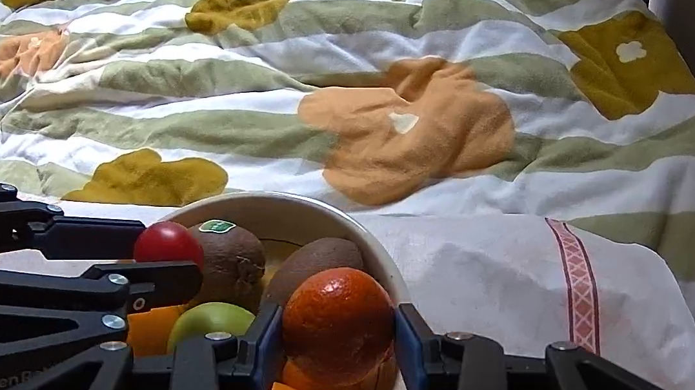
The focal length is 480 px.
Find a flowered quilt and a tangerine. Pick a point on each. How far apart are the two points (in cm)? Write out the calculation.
Flowered quilt: at (480, 64), depth: about 63.1 cm
Tangerine: at (336, 321), depth: about 13.2 cm
Gap across the image: about 30.1 cm
Depth gap = 63.1 - 13.2 = 49.9 cm
Total distance = sqrt(gap across the image^2 + depth gap^2) = sqrt(30.1^2 + 49.9^2) = 58.3 cm
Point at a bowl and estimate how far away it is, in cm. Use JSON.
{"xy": [286, 222], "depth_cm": 29.1}
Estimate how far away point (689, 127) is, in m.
0.463
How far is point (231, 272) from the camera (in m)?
0.255
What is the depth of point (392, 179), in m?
0.563
